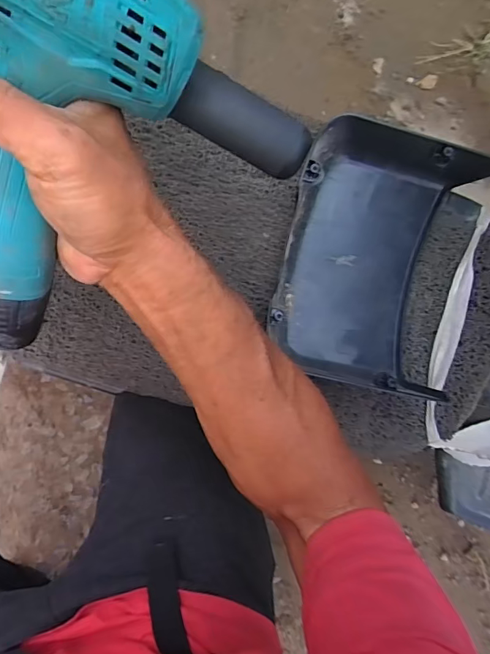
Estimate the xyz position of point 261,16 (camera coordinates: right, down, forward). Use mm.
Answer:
(36, -718, 1084)

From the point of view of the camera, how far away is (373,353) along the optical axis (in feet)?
1.44

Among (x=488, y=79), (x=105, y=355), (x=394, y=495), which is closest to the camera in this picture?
(x=105, y=355)

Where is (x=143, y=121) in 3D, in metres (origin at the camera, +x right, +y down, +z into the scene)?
(-0.096, -0.193, 0.430)

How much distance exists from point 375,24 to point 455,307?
0.92 m

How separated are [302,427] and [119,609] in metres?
0.33

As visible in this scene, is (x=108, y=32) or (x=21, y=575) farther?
(x=21, y=575)

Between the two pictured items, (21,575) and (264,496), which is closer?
(264,496)

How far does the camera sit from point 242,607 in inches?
18.65

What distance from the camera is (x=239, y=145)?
264 mm

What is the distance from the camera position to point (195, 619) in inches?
18.09

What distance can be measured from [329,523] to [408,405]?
183 mm

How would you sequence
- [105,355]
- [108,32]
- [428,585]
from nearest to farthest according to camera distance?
[108,32], [428,585], [105,355]

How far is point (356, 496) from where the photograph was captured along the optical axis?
32.4cm

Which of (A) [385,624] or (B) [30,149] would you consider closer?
(B) [30,149]

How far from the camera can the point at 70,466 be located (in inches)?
31.30

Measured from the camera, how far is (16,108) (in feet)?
0.58

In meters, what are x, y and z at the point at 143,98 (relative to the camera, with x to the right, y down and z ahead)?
(-0.045, -0.100, 0.201)

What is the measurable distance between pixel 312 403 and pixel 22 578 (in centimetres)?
58.6

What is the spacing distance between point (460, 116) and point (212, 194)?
823 millimetres

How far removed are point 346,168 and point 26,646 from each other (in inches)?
22.12

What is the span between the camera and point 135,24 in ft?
0.59

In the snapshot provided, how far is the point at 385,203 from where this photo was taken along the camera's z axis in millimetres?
440
